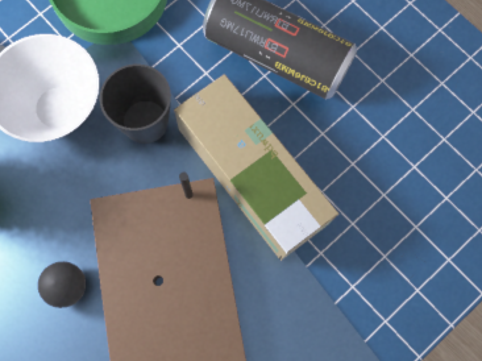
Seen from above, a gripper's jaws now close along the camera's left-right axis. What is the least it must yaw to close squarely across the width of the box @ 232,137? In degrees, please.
42
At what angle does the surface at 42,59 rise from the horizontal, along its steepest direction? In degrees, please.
57
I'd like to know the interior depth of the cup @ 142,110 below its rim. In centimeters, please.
5.2
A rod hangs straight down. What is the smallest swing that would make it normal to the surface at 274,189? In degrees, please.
0
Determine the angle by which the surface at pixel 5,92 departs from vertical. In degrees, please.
33
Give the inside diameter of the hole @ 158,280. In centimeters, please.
0.9
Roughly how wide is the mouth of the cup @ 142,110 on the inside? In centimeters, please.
5.6
